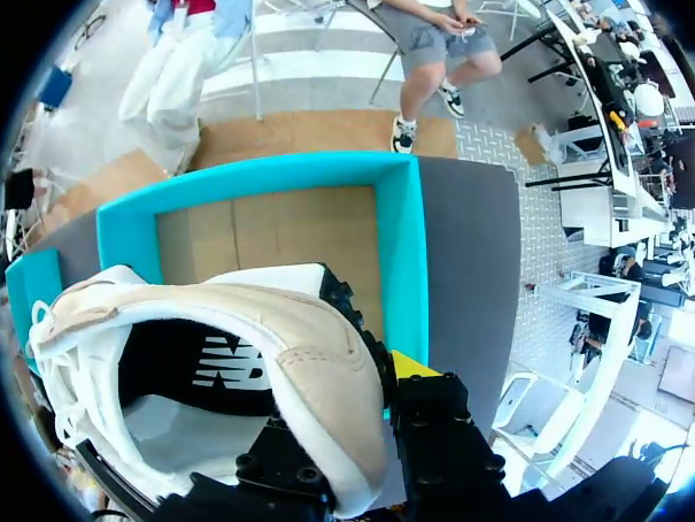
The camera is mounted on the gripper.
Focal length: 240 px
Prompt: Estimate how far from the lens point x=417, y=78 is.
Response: 66.3cm

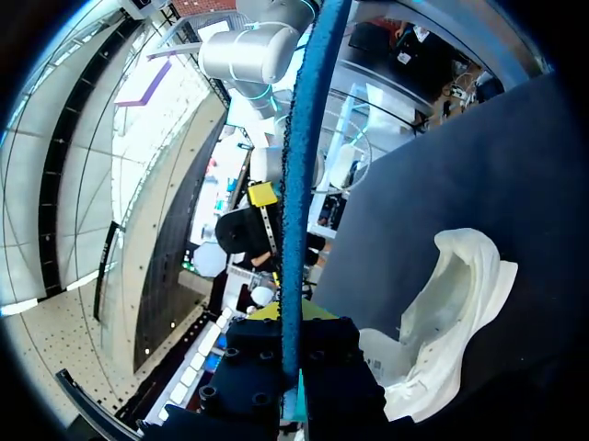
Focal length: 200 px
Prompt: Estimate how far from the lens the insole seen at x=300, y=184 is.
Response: 5.2cm

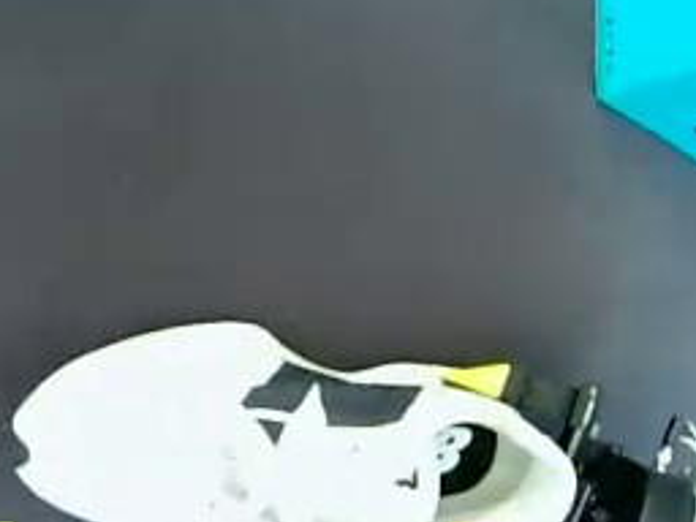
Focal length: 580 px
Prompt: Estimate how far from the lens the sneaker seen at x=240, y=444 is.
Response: 24.4cm

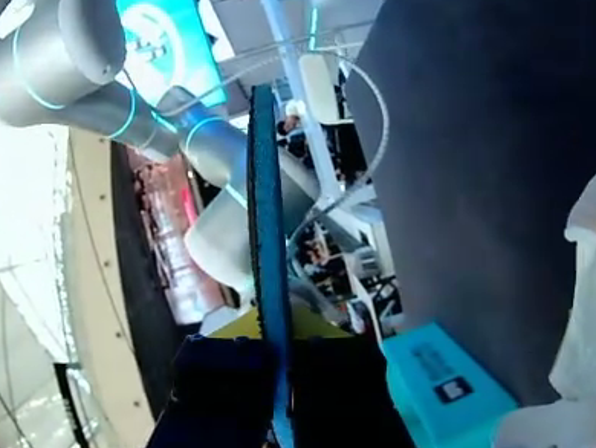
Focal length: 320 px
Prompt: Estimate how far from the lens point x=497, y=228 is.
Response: 35.6cm

